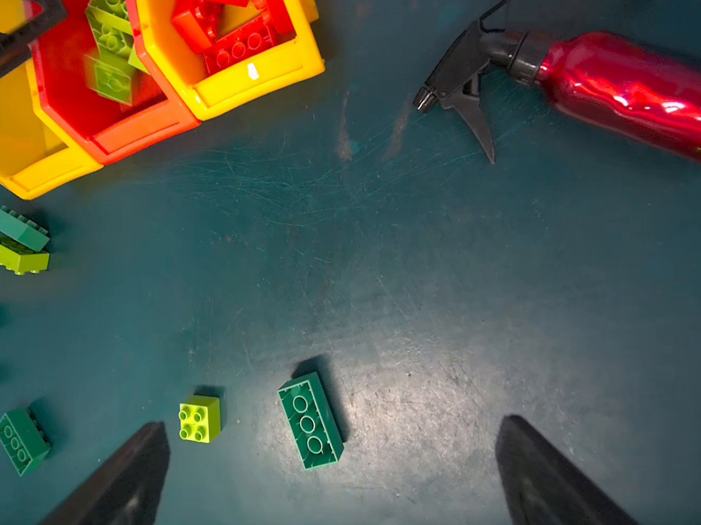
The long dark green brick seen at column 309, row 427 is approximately 38 millimeters in width.
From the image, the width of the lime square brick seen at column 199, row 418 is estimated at 37 millimeters.
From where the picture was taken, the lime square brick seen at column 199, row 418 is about 328 millimeters away.
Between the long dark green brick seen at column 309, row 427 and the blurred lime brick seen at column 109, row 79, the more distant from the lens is the blurred lime brick.
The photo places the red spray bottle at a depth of 197 millimeters.
